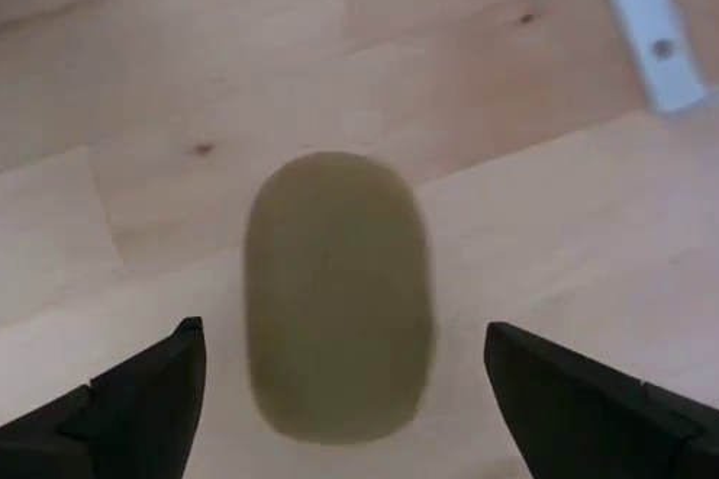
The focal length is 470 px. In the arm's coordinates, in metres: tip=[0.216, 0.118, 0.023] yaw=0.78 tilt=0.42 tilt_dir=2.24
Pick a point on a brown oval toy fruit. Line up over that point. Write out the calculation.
Brown oval toy fruit: at (337, 293)
Spot straight below the gripper: (328, 327)
Gap right in the image ≈ 0.003 m
Gap up in the image ≈ 0.010 m
Image right, in the arm's axes = (cos(yaw), sin(yaw)) = (cos(0.78), sin(0.78)) = (0.711, 0.703)
Image up, in the arm's axes = (-sin(yaw), cos(yaw)) = (-0.703, 0.711)
Move = gap right × image right + gap up × image up = 0.003 × (0.711, 0.703) + 0.010 × (-0.703, 0.711) = (-0.005, 0.009) m
Goal = tip + move = (0.216, 0.118) + (-0.005, 0.009) = (0.211, 0.127) m
Length of the move = √((-0.005)² + 0.009²) = 0.010 m
Lined up already (within 0.02 m)? 0.010 < 0.02, so yes
